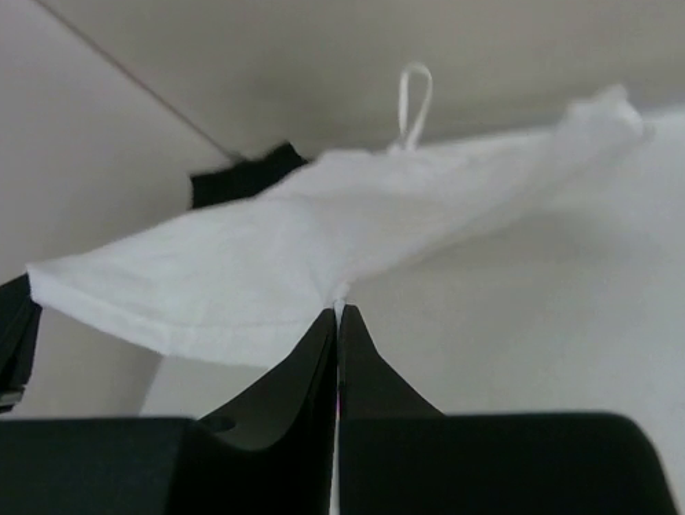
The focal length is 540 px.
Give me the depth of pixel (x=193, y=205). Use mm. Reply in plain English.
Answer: The depth of pixel (x=193, y=205) is 790 mm.
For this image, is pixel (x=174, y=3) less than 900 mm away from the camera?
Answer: Yes.
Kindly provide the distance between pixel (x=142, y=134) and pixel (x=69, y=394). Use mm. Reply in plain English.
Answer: Going straight from pixel (x=142, y=134) to pixel (x=69, y=394) covers 415 mm.
